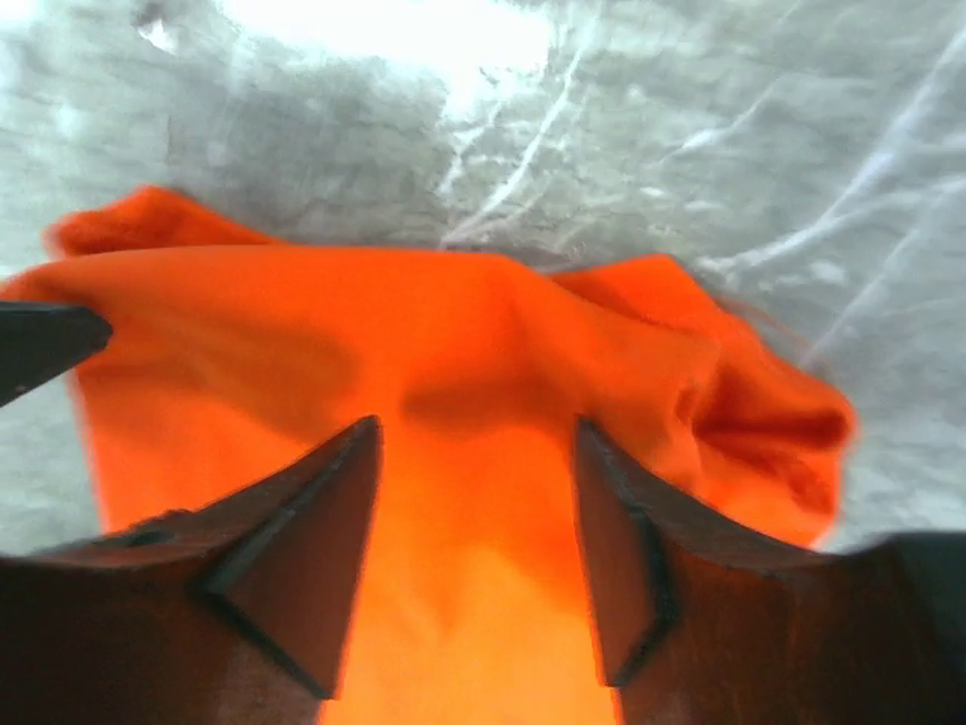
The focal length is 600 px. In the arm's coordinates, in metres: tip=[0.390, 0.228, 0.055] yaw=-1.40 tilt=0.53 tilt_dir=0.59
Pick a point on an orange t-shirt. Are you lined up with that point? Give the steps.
Orange t-shirt: pixel (453, 325)
Spot straight below the gripper: (488, 407)
Offset right in the picture ≈ -0.010 m
Offset up in the picture ≈ 0.022 m
Picture right, in the arm's axes = (cos(yaw), sin(yaw)) = (cos(-1.40), sin(-1.40)) = (0.170, -0.985)
Picture up, in the arm's axes = (-sin(yaw), cos(yaw)) = (0.985, 0.170)
Move = offset right × picture right + offset up × picture up = -0.010 × (0.170, -0.985) + 0.022 × (0.985, 0.170) = (0.020, 0.014) m
Goal = tip + move = (0.390, 0.228) + (0.020, 0.014) = (0.410, 0.242) m
Distance to move = √(0.020² + 0.014²) = 0.024 m
Lined up (within 0.02 m)? 0.024 ≥ 0.02, so no
